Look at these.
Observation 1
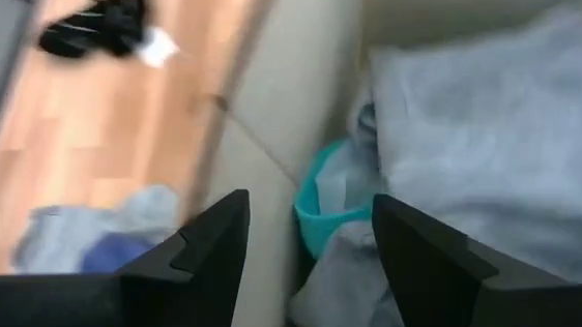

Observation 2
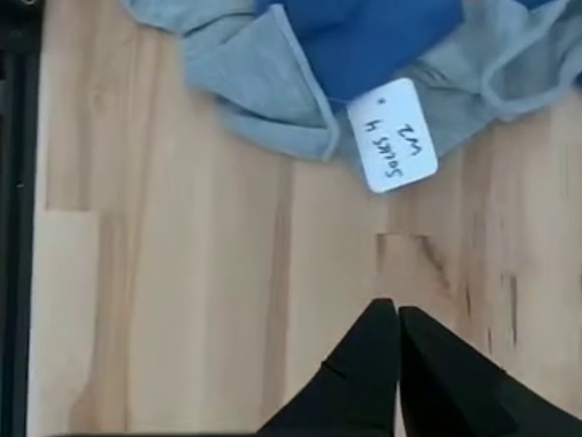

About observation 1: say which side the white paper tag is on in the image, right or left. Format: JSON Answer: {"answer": "left"}
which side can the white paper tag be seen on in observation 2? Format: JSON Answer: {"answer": "right"}
